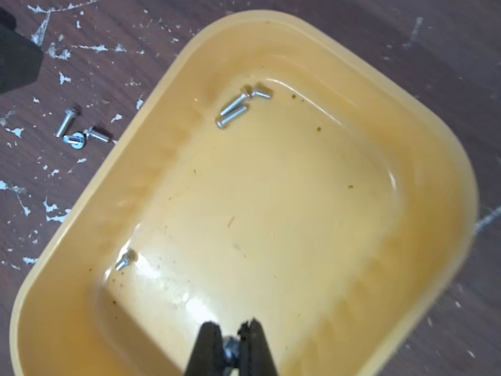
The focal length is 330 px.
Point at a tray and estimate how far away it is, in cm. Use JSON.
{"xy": [299, 218], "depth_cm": 22.2}
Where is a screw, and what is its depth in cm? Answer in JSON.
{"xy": [241, 110], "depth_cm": 23.4}
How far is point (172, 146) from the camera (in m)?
0.229
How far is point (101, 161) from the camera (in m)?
0.254
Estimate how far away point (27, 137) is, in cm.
26.7
